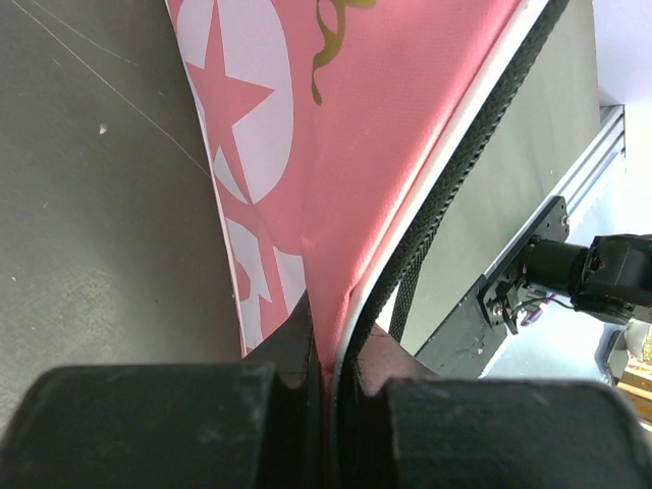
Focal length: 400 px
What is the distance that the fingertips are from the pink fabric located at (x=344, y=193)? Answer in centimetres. 6.9 centimeters
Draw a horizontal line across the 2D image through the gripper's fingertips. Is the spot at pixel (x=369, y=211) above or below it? above
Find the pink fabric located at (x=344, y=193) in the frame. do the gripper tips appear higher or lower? lower
